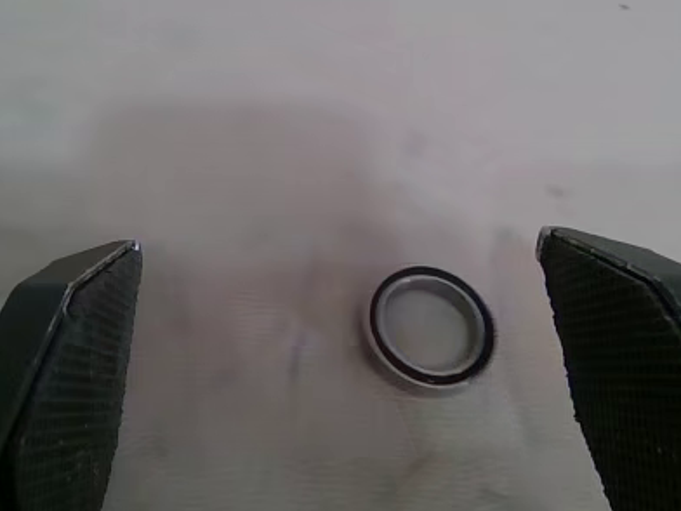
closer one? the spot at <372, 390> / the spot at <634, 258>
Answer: the spot at <634, 258>
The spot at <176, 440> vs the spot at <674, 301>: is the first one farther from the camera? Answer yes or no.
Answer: yes
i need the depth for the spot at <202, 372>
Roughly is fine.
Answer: about 4 inches
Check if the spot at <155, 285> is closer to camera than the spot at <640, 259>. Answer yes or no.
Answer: no
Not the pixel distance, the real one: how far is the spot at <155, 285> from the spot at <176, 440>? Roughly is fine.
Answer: about 1 inch
